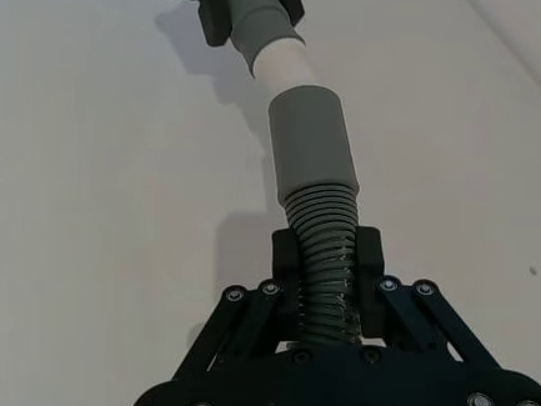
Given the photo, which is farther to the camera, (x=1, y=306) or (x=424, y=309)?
(x=1, y=306)

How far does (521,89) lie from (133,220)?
373 mm

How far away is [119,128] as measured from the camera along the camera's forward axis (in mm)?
301

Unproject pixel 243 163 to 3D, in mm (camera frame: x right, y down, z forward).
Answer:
(-17, -25, 308)

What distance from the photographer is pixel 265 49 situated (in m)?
0.20

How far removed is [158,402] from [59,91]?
0.25m

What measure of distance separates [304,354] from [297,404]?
1.5 centimetres

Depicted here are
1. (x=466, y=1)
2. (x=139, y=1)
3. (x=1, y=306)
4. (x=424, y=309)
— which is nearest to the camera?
(x=424, y=309)

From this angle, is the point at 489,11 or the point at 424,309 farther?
the point at 489,11

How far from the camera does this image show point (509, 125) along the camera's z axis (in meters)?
0.41

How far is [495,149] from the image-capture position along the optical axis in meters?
0.39

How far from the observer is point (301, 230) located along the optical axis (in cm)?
16.6

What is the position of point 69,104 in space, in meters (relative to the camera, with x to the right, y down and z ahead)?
(-0.121, -0.060, 0.302)

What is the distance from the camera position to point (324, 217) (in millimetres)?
166

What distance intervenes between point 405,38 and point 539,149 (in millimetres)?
155

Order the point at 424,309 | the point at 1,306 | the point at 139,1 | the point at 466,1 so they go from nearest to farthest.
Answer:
the point at 424,309 → the point at 1,306 → the point at 139,1 → the point at 466,1

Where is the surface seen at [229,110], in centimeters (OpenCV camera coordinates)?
(-2.7, -6.2, 32.7)

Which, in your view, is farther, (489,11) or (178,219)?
(489,11)

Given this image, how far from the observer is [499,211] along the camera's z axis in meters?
0.35

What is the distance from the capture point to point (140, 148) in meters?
0.30

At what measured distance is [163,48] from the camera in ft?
1.12

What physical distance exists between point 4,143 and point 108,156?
5.5 centimetres

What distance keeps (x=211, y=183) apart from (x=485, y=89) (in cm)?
28.3
